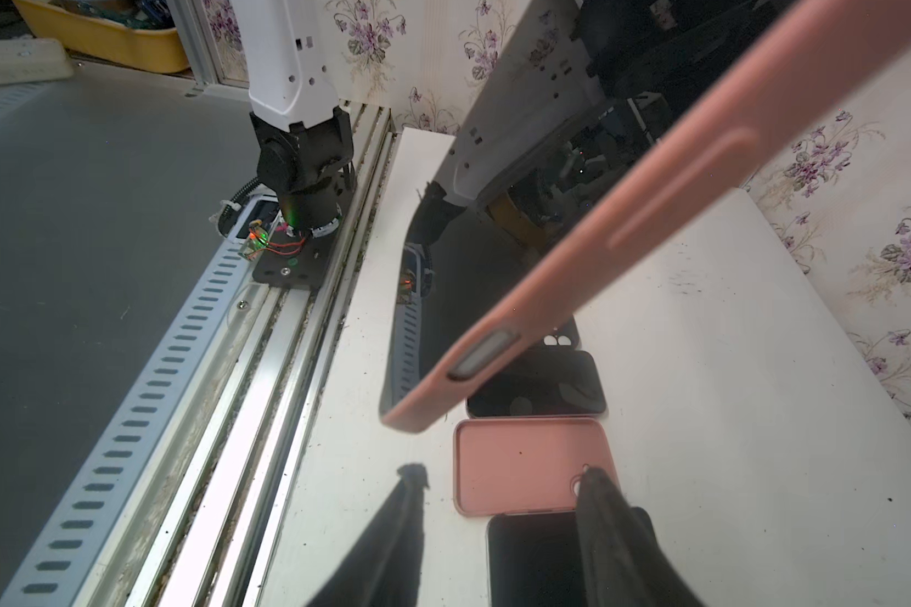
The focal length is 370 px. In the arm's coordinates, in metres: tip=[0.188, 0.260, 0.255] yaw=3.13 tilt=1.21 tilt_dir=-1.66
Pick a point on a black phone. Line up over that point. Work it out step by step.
Black phone: pixel (549, 383)
Going straight down, the gripper lands at: (427, 584)
Offset right in the image ≈ 0.108 m
Offset up in the image ≈ 0.157 m
Image right, in the arm's axes = (cos(yaw), sin(yaw)) = (cos(3.13), sin(3.13)) = (-1.000, 0.012)
Image up, in the arm's axes = (-sin(yaw), cos(yaw)) = (-0.012, -1.000)
Move = offset right × image right + offset up × image up = 0.108 × (-1.000, 0.012) + 0.157 × (-0.012, -1.000) = (-0.110, -0.156) m
New position = tip + move = (0.188, 0.260) + (-0.110, -0.156) = (0.078, 0.104) m
Length of the move = √((-0.110)² + (-0.156)²) = 0.191 m
Lined up already (within 0.02 m)? 0.191 ≥ 0.02, so no
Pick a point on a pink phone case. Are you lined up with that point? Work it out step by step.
Pink phone case: pixel (519, 459)
Going straight down, the gripper lands at: (427, 584)
Offset right in the image ≈ 0.074 m
Offset up in the image ≈ 0.086 m
Image right, in the arm's axes = (cos(yaw), sin(yaw)) = (cos(3.13), sin(3.13)) = (-1.000, 0.012)
Image up, in the arm's axes = (-sin(yaw), cos(yaw)) = (-0.012, -1.000)
Move = offset right × image right + offset up × image up = 0.074 × (-1.000, 0.012) + 0.086 × (-0.012, -1.000) = (-0.075, -0.085) m
New position = tip + move = (0.188, 0.260) + (-0.075, -0.085) = (0.113, 0.175) m
Length of the move = √((-0.075)² + (-0.085)²) = 0.113 m
Lined up (within 0.02 m)? 0.113 ≥ 0.02, so no
